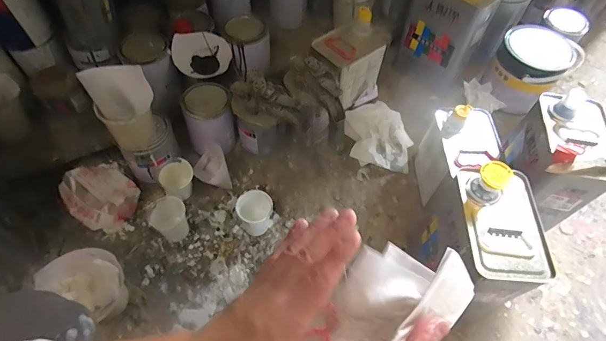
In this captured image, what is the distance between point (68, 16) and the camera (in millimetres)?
752

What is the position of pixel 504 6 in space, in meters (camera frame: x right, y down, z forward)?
(0.503, -0.409, 0.956)

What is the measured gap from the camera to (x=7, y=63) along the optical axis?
29.52 inches

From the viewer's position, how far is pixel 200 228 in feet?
2.507

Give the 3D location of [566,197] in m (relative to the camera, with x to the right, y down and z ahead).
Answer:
(0.425, 0.044, 0.621)

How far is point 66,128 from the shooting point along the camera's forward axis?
83.9 cm

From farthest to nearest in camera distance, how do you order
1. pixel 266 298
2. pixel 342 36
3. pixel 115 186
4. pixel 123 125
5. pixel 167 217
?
1. pixel 342 36
2. pixel 115 186
3. pixel 167 217
4. pixel 123 125
5. pixel 266 298

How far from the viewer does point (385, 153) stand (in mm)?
870

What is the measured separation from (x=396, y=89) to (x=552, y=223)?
0.499 meters

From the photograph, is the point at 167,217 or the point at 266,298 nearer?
the point at 266,298

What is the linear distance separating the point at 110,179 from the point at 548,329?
89.2 centimetres

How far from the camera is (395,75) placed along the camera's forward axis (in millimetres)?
1024

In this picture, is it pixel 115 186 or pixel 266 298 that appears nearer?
pixel 266 298

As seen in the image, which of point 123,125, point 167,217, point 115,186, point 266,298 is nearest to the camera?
point 266,298

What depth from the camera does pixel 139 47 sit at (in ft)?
2.632

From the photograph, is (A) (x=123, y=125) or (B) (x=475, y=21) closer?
(A) (x=123, y=125)

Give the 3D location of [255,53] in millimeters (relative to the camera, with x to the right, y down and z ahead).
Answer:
(-108, -262, 844)

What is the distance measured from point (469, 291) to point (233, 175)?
2.012 feet

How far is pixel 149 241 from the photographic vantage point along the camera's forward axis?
2.458 ft

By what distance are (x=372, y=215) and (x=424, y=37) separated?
0.456 metres

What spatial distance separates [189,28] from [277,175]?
377 mm

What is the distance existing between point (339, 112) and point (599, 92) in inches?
30.15

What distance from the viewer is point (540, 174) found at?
0.607m
